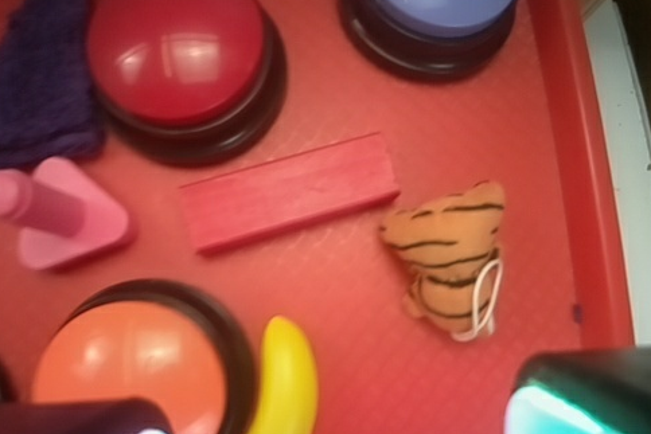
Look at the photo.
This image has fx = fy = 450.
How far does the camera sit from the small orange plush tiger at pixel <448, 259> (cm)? 16.9 cm.
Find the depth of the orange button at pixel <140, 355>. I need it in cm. 15.8 cm.
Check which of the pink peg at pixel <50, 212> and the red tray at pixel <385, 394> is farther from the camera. The red tray.
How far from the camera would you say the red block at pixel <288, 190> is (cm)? 18.8 cm.
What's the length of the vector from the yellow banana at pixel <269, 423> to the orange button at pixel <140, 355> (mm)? 55 mm.
